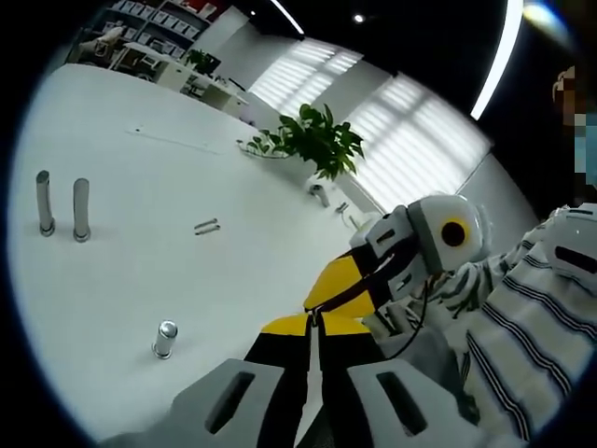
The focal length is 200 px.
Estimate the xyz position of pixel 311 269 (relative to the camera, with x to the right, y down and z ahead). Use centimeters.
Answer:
(-0.1, 8.8, 41.8)

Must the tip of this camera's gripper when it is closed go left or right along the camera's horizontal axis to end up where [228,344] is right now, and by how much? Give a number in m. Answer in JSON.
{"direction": "left", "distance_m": 0.092}

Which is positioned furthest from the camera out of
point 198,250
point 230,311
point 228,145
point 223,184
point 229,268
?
point 228,145

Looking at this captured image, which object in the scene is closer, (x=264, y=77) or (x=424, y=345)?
(x=424, y=345)

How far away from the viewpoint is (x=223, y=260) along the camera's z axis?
256mm

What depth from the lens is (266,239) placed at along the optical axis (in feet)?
1.24

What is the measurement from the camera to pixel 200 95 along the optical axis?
121.70 inches

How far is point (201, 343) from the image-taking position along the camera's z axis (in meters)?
0.15

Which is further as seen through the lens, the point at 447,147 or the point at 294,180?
the point at 447,147

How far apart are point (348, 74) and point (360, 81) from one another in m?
0.28

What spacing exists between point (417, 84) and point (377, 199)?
6.158 ft

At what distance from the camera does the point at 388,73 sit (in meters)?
2.12

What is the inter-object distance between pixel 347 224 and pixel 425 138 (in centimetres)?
197.0

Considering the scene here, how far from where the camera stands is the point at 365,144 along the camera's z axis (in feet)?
7.77

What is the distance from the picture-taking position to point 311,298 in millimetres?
131

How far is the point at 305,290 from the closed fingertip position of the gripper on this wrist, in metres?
0.24

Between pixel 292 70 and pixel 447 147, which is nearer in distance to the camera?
pixel 447 147

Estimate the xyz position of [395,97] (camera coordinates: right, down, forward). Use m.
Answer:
(1.180, -1.827, 2.135)

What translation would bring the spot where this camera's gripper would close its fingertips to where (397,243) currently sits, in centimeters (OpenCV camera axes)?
(7.6, -4.5, 5.4)

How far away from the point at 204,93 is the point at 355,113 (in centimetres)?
294.7

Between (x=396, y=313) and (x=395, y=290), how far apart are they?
158.8cm

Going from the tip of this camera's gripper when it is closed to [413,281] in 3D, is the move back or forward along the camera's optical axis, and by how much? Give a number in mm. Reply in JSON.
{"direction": "forward", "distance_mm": 51}

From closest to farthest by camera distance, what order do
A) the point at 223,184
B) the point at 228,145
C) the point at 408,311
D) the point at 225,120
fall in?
the point at 223,184 → the point at 228,145 → the point at 225,120 → the point at 408,311

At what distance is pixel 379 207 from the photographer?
227.0 cm

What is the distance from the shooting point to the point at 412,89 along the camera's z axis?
6.582 feet

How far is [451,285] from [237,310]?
1.016 ft

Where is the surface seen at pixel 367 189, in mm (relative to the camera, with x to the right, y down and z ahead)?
(707, -492, 2375)
